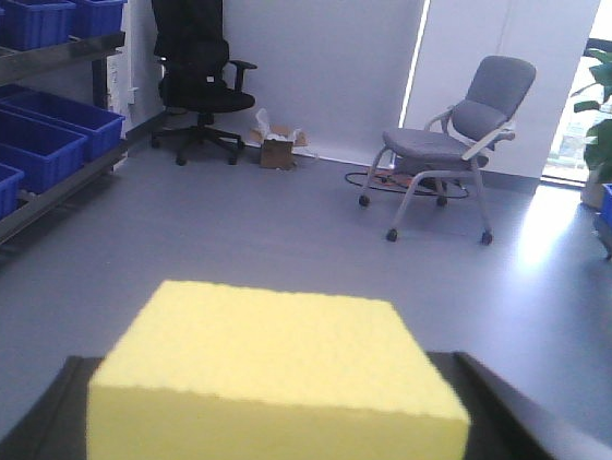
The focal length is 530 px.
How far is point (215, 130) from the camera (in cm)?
344.4
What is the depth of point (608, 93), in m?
2.993
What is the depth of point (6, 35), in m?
1.848
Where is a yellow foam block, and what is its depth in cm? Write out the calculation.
Position in the image: (247, 407)
Edge pixels: (88, 403), (459, 403)
Size in pixels = 459 - 88 = 371 px
Actual size ≈ 5.4 cm
Distance from the camera = focal length * actual size / size in pixels = 530 * 5.4 / 371 = 7.7 cm
